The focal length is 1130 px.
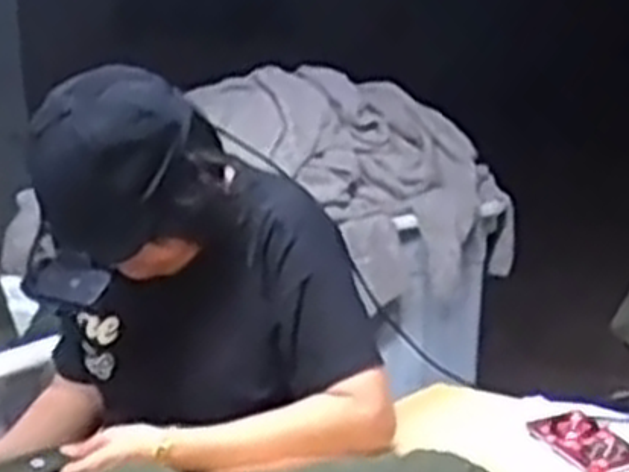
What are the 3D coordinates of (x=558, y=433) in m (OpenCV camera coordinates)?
(0.274, 0.223, 1.253)

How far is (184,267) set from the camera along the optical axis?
4.401 ft

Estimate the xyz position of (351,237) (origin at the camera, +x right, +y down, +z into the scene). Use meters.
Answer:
(0.076, 0.003, 2.255)

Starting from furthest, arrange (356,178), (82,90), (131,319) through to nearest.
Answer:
(356,178)
(131,319)
(82,90)

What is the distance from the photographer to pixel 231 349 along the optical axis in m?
1.35

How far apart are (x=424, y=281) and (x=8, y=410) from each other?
2.908 ft

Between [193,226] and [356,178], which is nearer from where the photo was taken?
[193,226]

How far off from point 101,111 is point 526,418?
58.9cm

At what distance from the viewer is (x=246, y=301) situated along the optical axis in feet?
4.34

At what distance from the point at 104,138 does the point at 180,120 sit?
8.8 cm

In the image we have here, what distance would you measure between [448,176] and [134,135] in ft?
4.07

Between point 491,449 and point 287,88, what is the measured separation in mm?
1240

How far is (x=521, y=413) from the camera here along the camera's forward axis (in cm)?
132.7

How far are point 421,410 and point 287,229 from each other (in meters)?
0.27

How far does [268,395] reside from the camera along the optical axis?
4.423ft

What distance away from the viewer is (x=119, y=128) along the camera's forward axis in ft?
3.99

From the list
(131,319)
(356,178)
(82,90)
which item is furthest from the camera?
(356,178)

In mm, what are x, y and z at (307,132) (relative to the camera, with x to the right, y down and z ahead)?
(-11, -204, 2254)

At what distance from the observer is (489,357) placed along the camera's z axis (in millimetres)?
2652

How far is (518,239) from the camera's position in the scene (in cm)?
237.2

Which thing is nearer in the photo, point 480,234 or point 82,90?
point 82,90

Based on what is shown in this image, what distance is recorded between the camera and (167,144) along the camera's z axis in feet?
4.08

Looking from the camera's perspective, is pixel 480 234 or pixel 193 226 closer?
pixel 193 226
